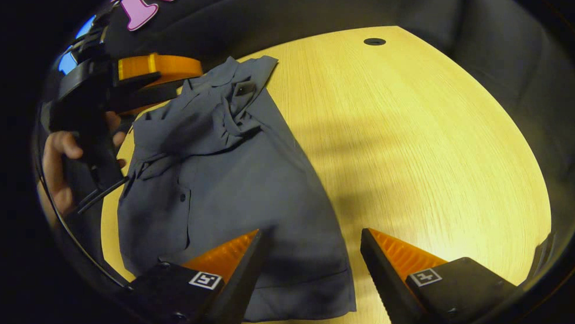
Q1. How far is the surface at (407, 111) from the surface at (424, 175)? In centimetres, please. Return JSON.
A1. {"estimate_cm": 11.1}

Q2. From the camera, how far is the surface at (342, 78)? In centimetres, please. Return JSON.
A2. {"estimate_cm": 29.2}

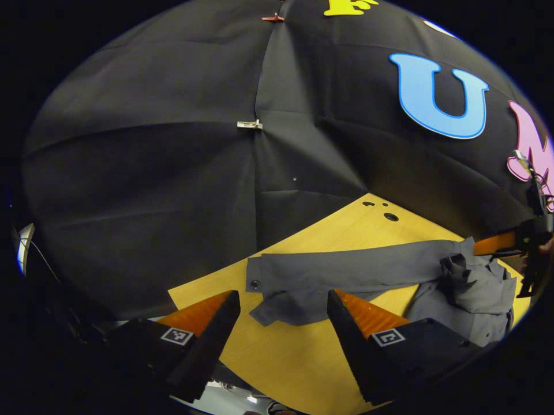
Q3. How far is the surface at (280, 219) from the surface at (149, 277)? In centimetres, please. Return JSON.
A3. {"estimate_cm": 57.9}

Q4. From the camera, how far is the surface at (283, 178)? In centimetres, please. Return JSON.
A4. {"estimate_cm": 67.5}

